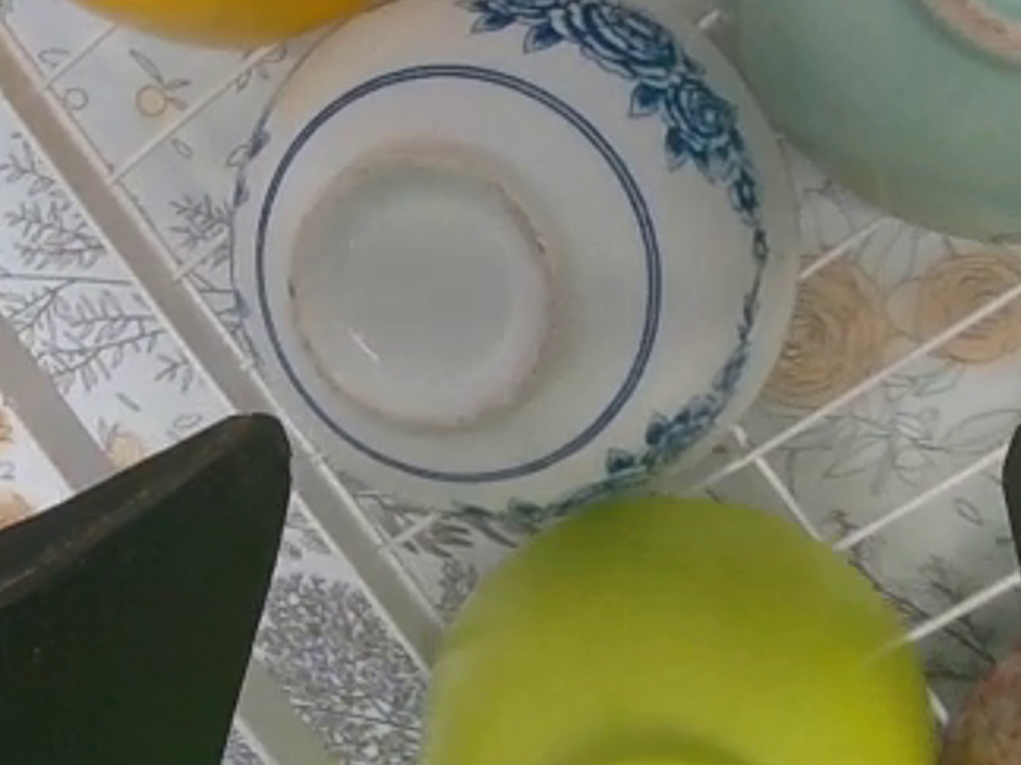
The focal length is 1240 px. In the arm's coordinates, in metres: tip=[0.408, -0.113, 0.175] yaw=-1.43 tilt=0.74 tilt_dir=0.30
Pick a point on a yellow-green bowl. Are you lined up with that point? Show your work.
Yellow-green bowl: at (675, 760)
Where the gripper would land if lowered straight down: (711, 342)
Error right in the image: about -0.003 m
Error up in the image: about -0.069 m
Image right, in the arm's axes = (cos(yaw), sin(yaw)) = (cos(-1.43), sin(-1.43)) = (0.140, -0.990)
Image up, in the arm's axes = (-sin(yaw), cos(yaw)) = (0.990, 0.140)
Move = error right * image right + error up * image up = -0.003 * (0.140, -0.990) + (-0.069) * (0.990, 0.140) = (-0.069, -0.007) m
Target = tip + move = (0.408, -0.113) + (-0.069, -0.007) = (0.339, -0.120) m
Length of the move = sqrt((-0.069)^2 + (-0.007)^2) = 0.069 m
Lined up (within 0.02 m)? 0.069 >= 0.02, so no
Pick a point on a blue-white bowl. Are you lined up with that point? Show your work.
Blue-white bowl: at (515, 228)
Where the gripper would land if lowered straight down: (711, 342)
Error right in the image: about -0.030 m
Error up in the image: about 0.021 m
Image right, in the arm's axes = (cos(yaw), sin(yaw)) = (cos(-1.43), sin(-1.43)) = (0.140, -0.990)
Image up, in the arm's axes = (-sin(yaw), cos(yaw)) = (0.990, 0.140)
Move = error right * image right + error up * image up = -0.030 * (0.140, -0.990) + 0.021 * (0.990, 0.140) = (0.017, 0.033) m
Target = tip + move = (0.408, -0.113) + (0.017, 0.033) = (0.425, -0.080) m
Length of the move = sqrt(0.017^2 + 0.033^2) = 0.037 m
Lined up (within 0.02 m)? 0.037 >= 0.02, so no
